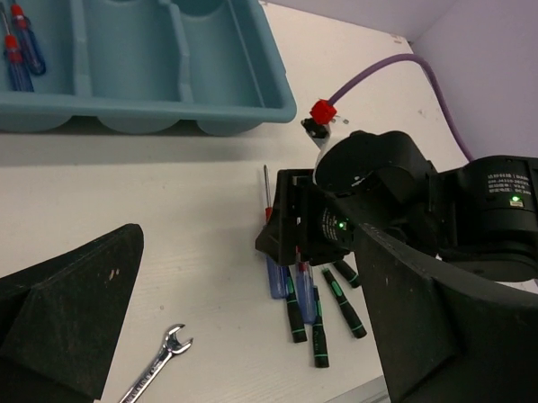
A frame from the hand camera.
Looking at this photo directly, which side of the picture is the small silver wrench at (171, 348) on, left or right?
=> left
If the arm carries something sideways from the blue-handled screwdriver at (29, 43) to the small silver wrench at (171, 348), which direction does it move across the picture, left or right?
=> right
In the camera's view, would moving the gripper a little to the left bring it sideways nearer to the blue-handled screwdriver at (29, 43)?
=> yes
